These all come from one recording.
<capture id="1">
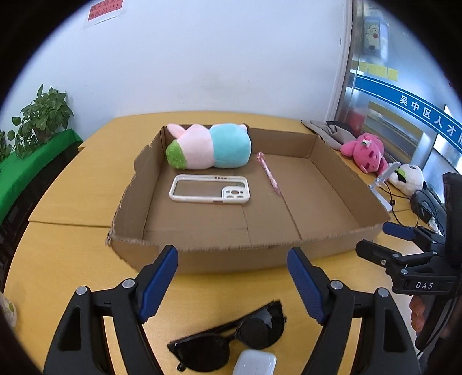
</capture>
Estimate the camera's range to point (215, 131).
About 0.36 m.

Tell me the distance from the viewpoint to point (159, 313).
About 0.17 m.

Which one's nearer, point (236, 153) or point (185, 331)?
Point (185, 331).

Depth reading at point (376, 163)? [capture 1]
About 0.49 m.

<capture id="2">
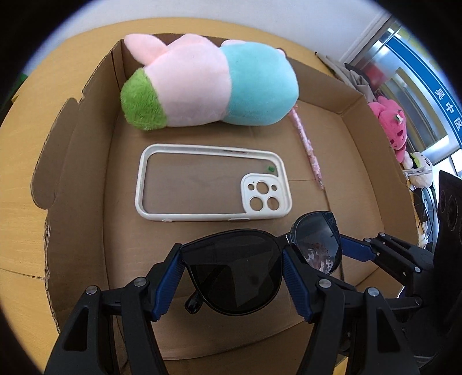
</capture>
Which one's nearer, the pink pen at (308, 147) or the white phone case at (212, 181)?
The white phone case.

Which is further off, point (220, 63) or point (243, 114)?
Point (243, 114).

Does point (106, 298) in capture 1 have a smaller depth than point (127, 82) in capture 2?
Yep.

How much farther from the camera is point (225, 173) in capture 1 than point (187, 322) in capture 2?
0.28 m.

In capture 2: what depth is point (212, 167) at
About 0.18 m.

